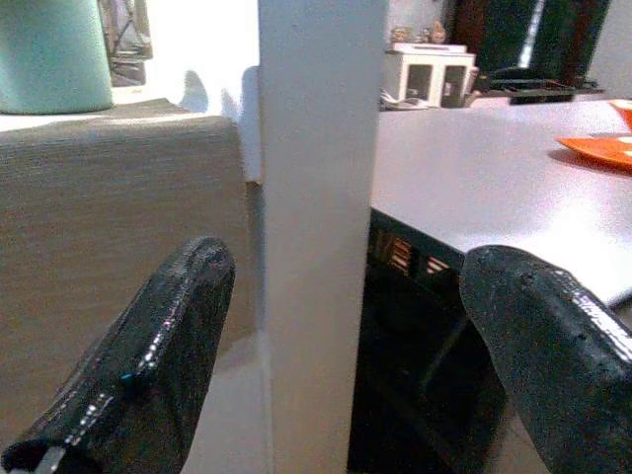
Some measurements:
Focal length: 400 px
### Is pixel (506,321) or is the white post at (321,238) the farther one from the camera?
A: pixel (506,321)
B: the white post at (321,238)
B

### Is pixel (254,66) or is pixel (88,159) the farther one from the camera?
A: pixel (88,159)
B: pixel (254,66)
B

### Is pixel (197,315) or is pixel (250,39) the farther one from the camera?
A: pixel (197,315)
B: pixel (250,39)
B

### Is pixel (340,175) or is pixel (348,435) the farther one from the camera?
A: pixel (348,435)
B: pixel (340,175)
A

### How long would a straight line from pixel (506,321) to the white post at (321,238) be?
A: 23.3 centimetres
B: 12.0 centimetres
A

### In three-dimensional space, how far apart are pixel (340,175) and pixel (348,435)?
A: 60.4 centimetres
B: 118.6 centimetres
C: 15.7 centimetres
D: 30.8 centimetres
D

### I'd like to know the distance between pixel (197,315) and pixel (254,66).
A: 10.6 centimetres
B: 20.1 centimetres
B

